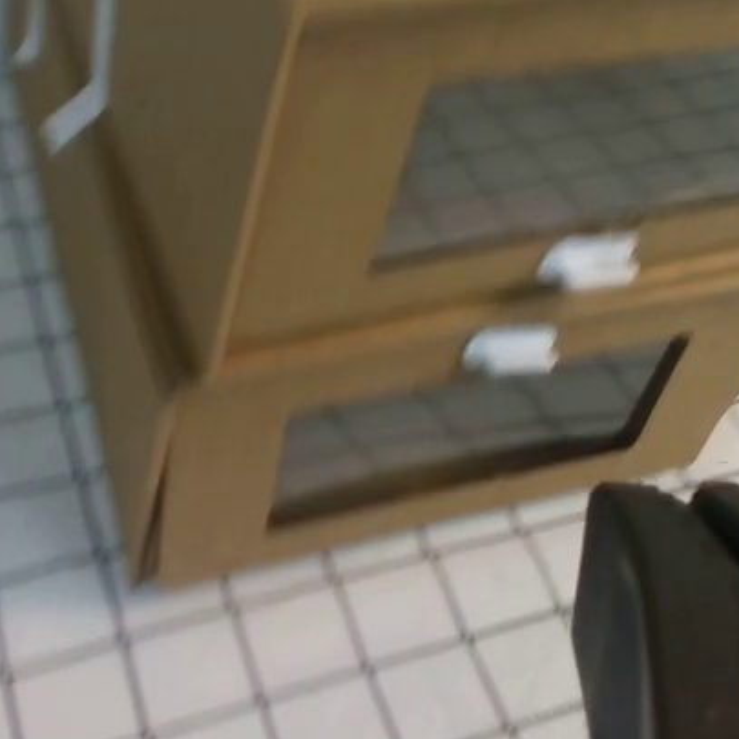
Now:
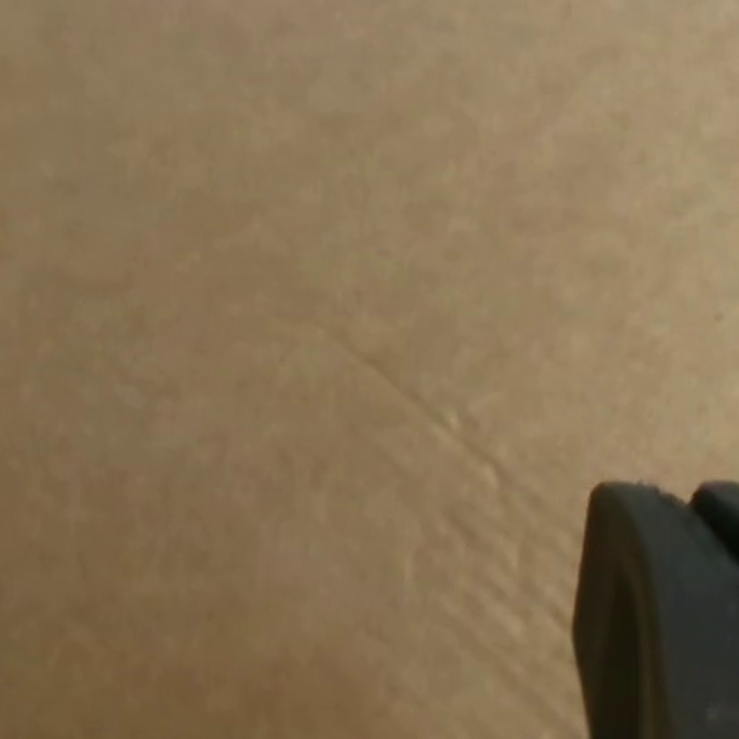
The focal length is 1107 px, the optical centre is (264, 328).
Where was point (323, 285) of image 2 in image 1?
out of view
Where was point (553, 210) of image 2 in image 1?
out of view
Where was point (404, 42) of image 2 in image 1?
out of view
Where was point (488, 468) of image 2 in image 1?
out of view
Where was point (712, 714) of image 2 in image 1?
on the gripper
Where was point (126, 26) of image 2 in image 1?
out of view
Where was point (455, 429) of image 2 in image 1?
out of view
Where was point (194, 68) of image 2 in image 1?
out of view
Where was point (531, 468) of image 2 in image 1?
out of view
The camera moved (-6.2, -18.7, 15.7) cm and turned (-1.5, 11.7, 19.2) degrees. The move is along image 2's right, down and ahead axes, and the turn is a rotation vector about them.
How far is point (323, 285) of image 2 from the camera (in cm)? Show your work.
Same point in image 1: out of view, so can't triangulate
Depth ≈ 20.1 cm
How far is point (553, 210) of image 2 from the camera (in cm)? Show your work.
Same point in image 1: out of view, so can't triangulate
Depth ≈ 21.9 cm
